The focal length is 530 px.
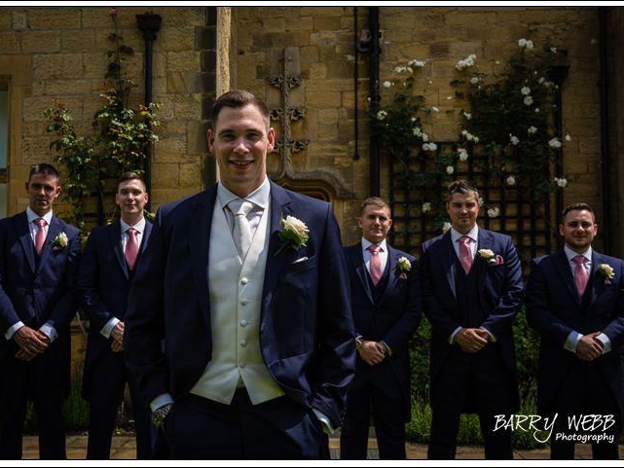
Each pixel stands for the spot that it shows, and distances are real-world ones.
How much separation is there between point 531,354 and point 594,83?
11.6 ft

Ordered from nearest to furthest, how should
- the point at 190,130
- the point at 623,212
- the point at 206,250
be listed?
the point at 206,250, the point at 190,130, the point at 623,212

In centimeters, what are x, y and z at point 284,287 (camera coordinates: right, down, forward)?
(-9, 18, 181)

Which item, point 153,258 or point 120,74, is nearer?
point 153,258

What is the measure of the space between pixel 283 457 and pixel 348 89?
547cm

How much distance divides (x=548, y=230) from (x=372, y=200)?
357 cm

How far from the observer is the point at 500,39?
6.62 meters

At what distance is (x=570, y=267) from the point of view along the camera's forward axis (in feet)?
11.8

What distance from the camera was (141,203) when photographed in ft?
12.2

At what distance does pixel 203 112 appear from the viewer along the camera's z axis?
5.25m

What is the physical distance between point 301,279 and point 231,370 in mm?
385

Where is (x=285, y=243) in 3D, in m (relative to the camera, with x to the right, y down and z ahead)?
(-0.09, 0.03, 1.83)

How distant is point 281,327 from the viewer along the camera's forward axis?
180cm

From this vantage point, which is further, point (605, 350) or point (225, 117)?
point (605, 350)

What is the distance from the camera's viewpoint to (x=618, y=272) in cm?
354

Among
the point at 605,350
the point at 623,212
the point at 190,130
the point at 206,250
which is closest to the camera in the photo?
the point at 206,250

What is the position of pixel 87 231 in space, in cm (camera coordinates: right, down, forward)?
(-225, -3, 527)

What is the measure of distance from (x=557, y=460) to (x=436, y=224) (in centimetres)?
340

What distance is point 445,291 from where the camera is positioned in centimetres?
354

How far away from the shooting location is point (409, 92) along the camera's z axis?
6.53 m

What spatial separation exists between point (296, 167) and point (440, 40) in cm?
238

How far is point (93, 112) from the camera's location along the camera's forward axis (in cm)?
533

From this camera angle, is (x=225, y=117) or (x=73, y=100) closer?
(x=225, y=117)
